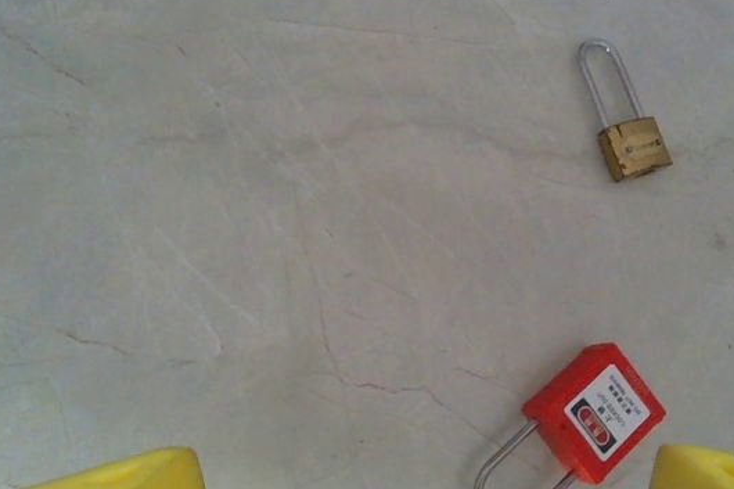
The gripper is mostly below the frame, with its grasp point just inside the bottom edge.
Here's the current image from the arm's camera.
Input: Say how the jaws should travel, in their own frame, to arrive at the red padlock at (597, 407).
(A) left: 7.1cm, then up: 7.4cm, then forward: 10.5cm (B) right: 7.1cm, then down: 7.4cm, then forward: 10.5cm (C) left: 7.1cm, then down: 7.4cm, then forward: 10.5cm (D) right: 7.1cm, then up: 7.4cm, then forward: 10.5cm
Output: B
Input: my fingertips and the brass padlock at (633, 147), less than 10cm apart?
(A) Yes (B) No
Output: B
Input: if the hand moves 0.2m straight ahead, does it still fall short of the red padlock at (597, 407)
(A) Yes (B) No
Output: B
